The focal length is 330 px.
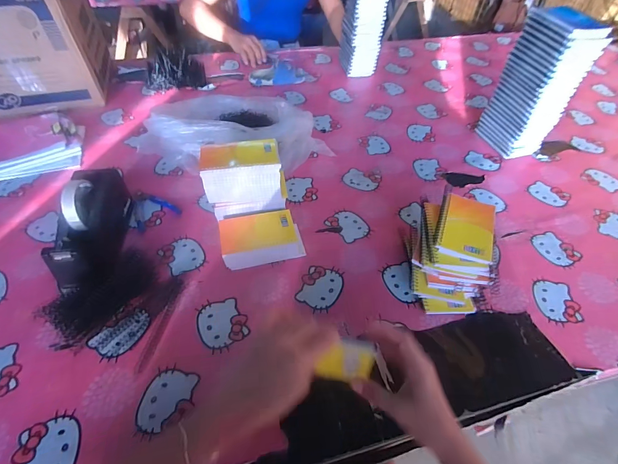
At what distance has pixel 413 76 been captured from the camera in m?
1.13

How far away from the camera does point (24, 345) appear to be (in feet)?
1.63

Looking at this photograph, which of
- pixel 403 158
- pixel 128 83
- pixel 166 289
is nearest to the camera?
pixel 166 289

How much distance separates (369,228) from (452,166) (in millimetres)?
307

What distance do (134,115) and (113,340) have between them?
0.67m

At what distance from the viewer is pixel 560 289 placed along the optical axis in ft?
1.93

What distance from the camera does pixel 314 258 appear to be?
24.11 inches

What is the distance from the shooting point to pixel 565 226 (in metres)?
0.69

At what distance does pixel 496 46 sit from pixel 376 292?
4.101ft

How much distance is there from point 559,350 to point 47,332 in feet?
2.61

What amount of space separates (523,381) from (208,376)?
46.3cm

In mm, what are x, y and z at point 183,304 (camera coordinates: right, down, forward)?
(-206, 119, 544)

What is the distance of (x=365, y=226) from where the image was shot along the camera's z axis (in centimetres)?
66.8

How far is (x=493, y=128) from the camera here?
2.799ft

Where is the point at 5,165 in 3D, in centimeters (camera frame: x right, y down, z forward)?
(-68.6, -15.0, 74.8)

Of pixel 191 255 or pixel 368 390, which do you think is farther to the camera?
pixel 191 255

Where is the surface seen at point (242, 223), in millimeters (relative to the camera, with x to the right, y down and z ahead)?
(-119, -16, 596)

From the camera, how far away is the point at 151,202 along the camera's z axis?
689 mm

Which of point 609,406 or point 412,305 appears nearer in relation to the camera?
point 412,305

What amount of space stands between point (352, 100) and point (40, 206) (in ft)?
2.74

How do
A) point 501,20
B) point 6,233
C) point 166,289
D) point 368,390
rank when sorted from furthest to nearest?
1. point 501,20
2. point 6,233
3. point 166,289
4. point 368,390

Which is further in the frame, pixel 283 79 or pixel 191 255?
pixel 283 79

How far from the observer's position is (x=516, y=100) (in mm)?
778
